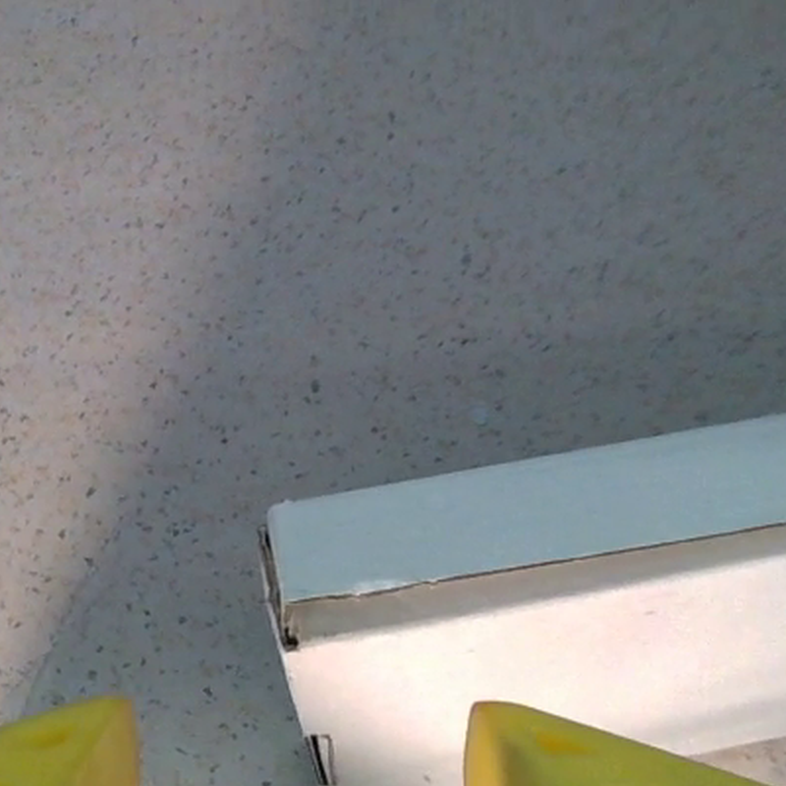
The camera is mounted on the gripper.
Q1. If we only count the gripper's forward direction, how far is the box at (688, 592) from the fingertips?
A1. 5 centimeters

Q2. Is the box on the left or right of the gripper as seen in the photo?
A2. Right

